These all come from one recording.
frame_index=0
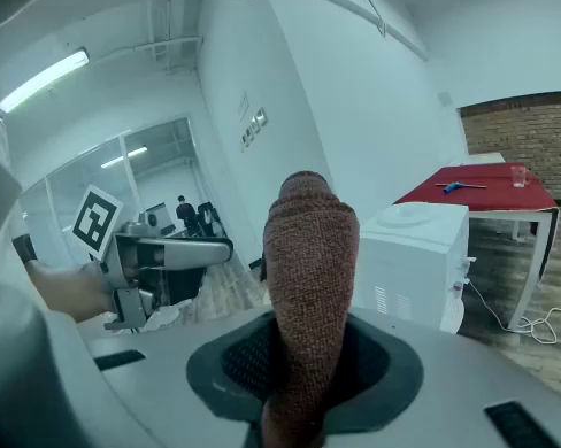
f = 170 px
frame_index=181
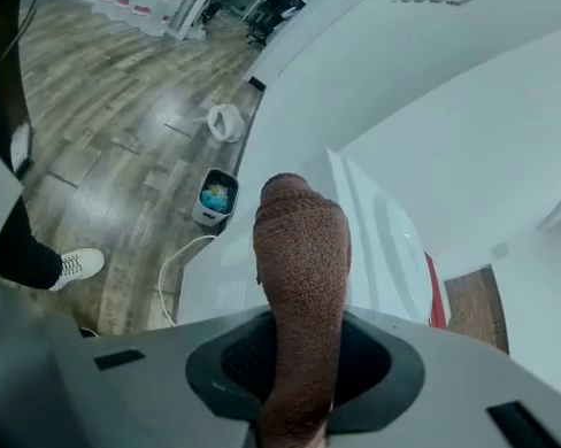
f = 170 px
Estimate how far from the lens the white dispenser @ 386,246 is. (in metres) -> 0.156 metres.
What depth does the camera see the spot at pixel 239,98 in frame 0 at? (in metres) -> 1.081 metres.
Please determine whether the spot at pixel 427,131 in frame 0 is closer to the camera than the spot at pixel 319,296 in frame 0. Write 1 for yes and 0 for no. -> 0
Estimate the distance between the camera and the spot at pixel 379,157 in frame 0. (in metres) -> 0.772 metres.
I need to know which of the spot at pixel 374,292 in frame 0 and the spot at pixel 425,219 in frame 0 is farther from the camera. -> The spot at pixel 374,292 in frame 0.
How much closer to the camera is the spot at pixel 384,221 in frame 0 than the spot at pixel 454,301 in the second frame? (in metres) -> 0.985 metres.
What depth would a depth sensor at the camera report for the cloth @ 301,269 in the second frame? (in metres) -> 0.069 metres.
